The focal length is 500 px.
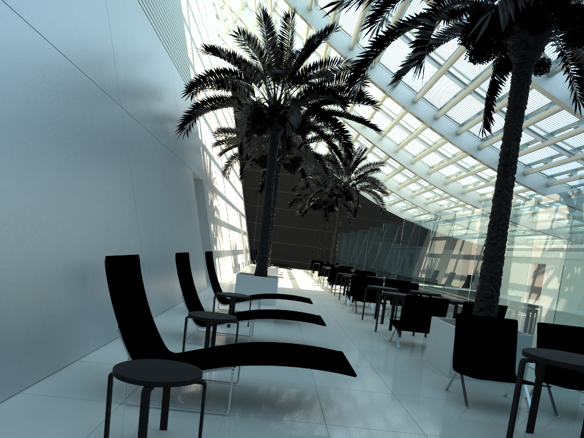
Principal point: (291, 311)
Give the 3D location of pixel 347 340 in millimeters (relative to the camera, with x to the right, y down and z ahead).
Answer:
(915, 472, 8185)

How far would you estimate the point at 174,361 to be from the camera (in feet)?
11.2

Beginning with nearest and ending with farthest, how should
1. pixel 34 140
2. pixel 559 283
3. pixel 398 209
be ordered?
pixel 34 140 < pixel 559 283 < pixel 398 209

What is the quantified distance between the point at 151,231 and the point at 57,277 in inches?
156

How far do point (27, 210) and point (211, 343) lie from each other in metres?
2.52

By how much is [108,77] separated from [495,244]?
19.2 ft

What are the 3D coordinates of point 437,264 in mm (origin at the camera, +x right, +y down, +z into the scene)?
(3445, -1107, 11802)

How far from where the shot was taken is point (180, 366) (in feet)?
10.8

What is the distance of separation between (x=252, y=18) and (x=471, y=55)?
63.3 feet

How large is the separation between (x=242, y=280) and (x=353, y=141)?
57.5 feet

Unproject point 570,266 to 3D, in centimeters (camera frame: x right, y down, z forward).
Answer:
(344, -56, 614)

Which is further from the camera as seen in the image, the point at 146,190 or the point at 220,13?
the point at 220,13

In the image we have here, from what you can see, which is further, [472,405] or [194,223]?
[194,223]

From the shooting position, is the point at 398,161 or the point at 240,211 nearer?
the point at 398,161

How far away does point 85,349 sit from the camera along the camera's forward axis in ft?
17.4

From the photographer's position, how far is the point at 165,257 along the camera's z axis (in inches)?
372

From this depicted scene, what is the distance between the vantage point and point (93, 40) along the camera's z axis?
6.63 m

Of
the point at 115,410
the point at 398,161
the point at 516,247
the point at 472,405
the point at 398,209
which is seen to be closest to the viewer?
the point at 115,410

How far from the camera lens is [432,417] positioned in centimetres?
453

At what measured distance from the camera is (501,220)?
6.54 m

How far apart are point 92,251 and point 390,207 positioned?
3241 cm

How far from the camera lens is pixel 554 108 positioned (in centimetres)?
1288

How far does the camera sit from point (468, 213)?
35.7 ft
